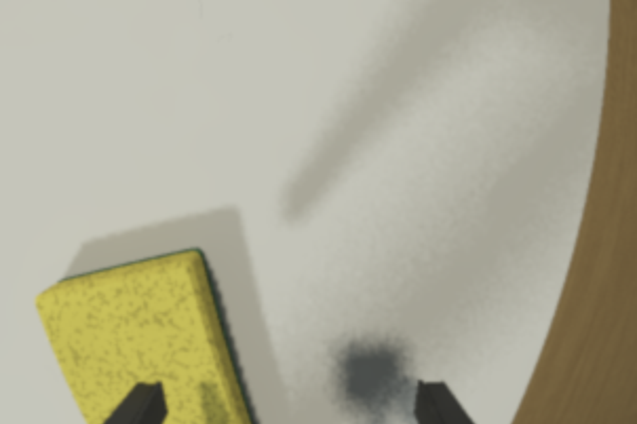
I'm trying to aim at pixel 239,195 — tell me the sideways and up/down shift. I need it in mm. Just the number. Use signs: + is right and down. -> -22, -50
I want to know the distance between the gripper fingertips and the sponge near 152,344. I need it in mm. Just the number. -> 66
Tell me whether pixel 389,338 is left or right of the end effector. -> right
Along the approach vector, what's the offset from the TCP to pixel 519,302? I need it in mm. Just the number. -> 75
